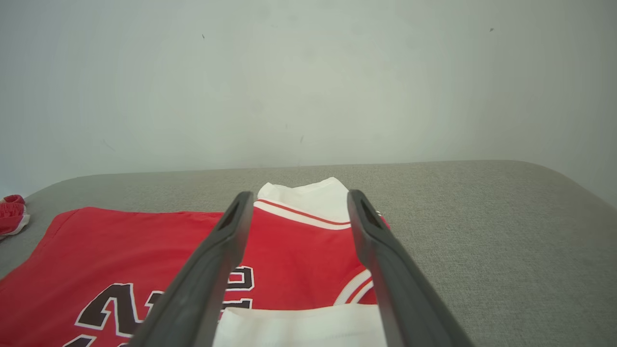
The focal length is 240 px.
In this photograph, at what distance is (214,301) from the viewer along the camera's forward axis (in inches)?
2.59

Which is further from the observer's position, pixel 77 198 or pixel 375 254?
pixel 77 198

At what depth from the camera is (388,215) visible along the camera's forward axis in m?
0.271

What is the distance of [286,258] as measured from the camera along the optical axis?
21.8 cm

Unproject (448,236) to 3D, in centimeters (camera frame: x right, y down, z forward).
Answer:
(14.1, 6.4, 23.2)

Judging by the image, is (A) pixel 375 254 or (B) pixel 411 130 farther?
(B) pixel 411 130

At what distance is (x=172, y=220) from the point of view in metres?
0.291

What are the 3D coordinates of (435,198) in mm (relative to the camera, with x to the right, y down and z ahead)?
(160, 31, 294)

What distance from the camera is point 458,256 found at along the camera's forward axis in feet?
0.689

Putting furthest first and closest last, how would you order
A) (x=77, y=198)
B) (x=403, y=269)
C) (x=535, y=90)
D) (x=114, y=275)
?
(x=535, y=90), (x=77, y=198), (x=114, y=275), (x=403, y=269)

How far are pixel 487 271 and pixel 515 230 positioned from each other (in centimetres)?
7.6

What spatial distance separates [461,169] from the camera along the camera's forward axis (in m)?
0.366

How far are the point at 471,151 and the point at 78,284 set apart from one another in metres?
0.670

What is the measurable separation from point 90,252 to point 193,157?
39.8 centimetres

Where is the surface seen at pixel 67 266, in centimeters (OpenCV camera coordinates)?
(-26.4, 10.1, 23.9)

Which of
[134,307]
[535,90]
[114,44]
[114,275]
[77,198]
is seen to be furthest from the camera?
[114,44]

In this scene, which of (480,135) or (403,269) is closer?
(403,269)

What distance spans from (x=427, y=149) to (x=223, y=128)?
0.473 meters

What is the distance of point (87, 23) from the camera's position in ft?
1.698

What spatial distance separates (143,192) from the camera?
14.94 inches

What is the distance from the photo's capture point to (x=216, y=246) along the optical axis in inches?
3.00

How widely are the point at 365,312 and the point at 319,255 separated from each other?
6.5 centimetres

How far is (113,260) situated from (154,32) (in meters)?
0.485
